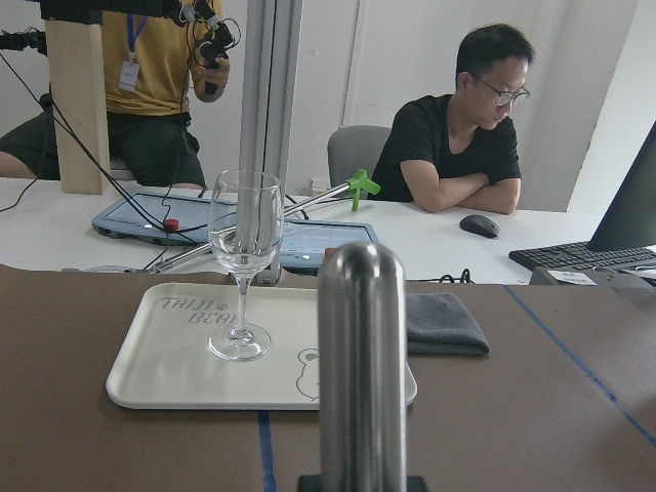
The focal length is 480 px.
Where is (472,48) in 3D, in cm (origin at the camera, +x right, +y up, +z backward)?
(39.9, 55.7, -132.6)

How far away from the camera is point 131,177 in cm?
155.5

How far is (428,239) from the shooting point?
1.205m

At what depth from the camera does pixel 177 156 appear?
4.958 feet

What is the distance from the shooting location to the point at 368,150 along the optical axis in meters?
1.798

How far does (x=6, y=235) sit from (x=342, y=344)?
1.067 meters

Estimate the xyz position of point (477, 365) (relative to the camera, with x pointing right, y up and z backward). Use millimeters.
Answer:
(176, -139, -567)

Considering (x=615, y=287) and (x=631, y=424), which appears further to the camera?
(x=615, y=287)

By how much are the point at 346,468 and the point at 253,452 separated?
0.349 metres

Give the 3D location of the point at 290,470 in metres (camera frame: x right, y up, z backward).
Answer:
(-0.032, -0.185, -0.398)

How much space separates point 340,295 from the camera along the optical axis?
96mm

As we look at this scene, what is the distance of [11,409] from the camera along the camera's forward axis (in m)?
0.419

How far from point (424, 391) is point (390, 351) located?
0.448 metres

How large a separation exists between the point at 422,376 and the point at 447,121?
44.39 inches

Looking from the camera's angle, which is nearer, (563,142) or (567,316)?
(567,316)

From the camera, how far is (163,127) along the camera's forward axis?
5.142ft

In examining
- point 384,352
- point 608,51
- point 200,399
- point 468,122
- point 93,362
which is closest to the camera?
point 384,352

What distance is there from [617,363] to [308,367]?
40.3 centimetres

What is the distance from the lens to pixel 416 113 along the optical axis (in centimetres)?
146.4

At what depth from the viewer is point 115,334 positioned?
0.533 m

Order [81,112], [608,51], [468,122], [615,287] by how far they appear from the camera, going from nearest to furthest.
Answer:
[615,287]
[81,112]
[468,122]
[608,51]

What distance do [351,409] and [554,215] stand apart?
1.603 metres

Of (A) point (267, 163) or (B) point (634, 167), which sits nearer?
(A) point (267, 163)
